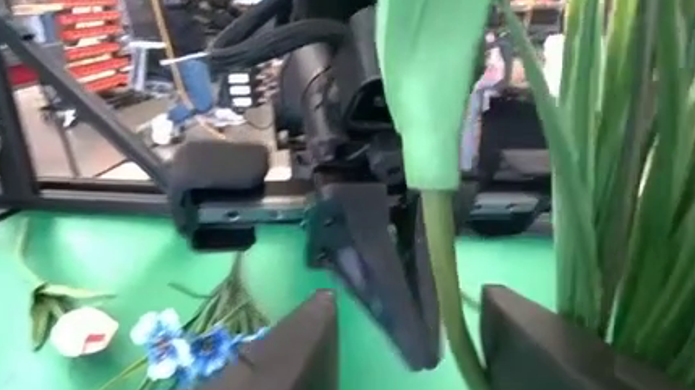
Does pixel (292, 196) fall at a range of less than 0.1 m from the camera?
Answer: No.
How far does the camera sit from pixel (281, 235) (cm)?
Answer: 55.6 cm.
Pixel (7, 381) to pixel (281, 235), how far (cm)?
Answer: 27.6 cm.
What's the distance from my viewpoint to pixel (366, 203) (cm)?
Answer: 22.3 cm.
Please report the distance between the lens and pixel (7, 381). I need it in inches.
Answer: 13.5 in.
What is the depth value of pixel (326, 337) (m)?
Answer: 0.082 m.
